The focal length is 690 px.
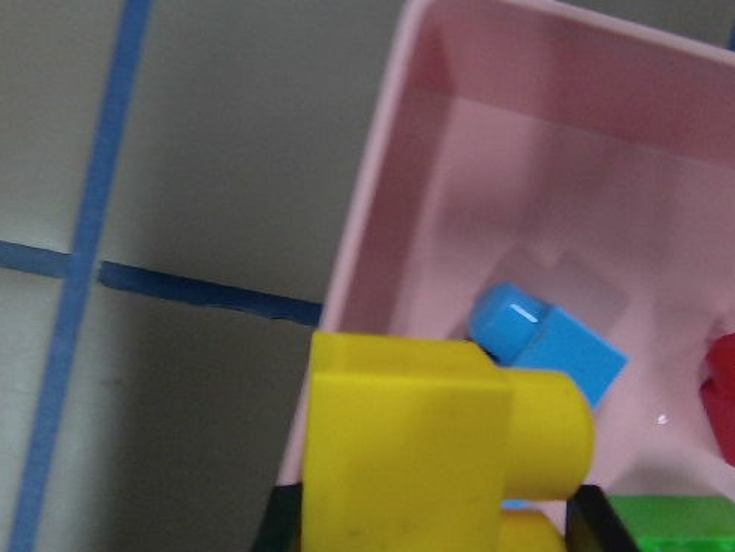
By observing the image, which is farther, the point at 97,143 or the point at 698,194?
the point at 698,194

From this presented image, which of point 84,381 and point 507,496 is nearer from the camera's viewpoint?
point 507,496

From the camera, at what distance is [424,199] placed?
11.33 inches

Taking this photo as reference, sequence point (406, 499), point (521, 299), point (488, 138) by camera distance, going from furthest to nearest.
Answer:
point (488, 138) → point (521, 299) → point (406, 499)

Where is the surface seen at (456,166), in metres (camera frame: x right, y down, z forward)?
(0.038, -0.046, 0.288)

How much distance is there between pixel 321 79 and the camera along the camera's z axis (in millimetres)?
281

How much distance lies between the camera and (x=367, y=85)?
283 millimetres

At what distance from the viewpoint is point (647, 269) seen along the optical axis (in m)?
0.302

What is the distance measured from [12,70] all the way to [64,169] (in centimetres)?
4.2

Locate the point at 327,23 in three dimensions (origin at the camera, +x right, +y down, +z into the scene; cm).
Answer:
(-1.6, -10.2, 27.9)

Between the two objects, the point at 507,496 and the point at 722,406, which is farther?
the point at 722,406

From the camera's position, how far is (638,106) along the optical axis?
0.799 ft

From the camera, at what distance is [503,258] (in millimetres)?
294

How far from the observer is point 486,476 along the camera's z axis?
0.130m

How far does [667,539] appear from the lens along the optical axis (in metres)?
0.271

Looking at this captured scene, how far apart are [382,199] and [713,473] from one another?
0.199 meters

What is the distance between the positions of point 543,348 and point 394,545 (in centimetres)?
14.9

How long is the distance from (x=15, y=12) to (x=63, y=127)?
0.152ft

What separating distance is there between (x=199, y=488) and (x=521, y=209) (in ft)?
0.588

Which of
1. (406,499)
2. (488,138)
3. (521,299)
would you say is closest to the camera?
(406,499)

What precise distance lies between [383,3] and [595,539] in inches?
8.79

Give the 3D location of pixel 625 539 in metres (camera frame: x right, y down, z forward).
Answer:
(0.047, 0.048, 0.126)

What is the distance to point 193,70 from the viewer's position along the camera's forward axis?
277 mm
